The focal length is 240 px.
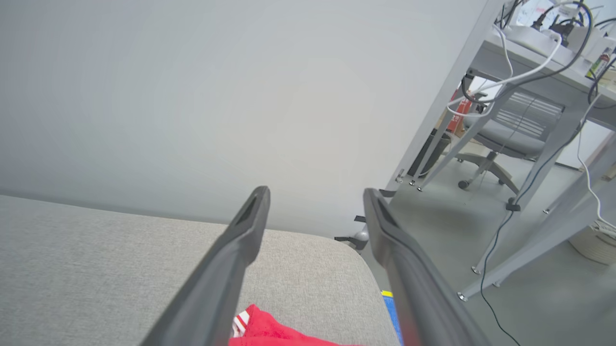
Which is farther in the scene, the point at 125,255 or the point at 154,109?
the point at 154,109

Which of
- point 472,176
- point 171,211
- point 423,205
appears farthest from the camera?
point 472,176

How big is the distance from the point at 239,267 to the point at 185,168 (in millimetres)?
501

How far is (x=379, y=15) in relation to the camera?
37.2cm

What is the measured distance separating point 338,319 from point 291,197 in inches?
11.93

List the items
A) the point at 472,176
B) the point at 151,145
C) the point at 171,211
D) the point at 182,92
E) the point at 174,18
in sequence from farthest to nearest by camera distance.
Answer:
the point at 472,176 → the point at 171,211 → the point at 151,145 → the point at 182,92 → the point at 174,18

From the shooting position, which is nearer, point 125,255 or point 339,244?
point 125,255

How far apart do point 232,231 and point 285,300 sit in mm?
270

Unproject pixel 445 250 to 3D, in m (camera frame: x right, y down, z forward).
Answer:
(0.699, 0.395, 1.168)

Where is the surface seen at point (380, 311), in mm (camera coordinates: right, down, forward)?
(112, 208, 347)

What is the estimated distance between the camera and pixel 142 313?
245 millimetres

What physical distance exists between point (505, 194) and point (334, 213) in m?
1.99

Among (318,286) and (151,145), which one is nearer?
(318,286)

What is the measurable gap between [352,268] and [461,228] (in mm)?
1277

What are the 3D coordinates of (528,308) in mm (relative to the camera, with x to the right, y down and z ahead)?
(936, 575, 938)

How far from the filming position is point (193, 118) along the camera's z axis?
45.4cm

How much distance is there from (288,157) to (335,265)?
9.37 inches

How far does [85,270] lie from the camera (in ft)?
0.87

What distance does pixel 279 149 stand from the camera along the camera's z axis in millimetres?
498

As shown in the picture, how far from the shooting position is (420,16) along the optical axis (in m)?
0.38

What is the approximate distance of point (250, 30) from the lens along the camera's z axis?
0.38 meters

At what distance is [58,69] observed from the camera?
39.7 centimetres

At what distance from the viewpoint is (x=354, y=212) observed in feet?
2.00
